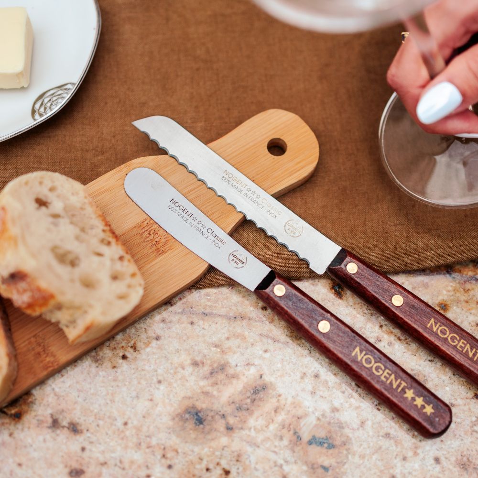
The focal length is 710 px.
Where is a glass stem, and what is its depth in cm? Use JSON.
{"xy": [425, 44], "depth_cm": 28.7}
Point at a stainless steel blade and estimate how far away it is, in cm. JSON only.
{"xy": [240, 192], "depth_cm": 36.0}
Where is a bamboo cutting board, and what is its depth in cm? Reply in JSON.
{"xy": [161, 245], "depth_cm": 35.1}
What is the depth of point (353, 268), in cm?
34.7
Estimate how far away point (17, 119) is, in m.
0.366
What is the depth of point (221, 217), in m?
0.360
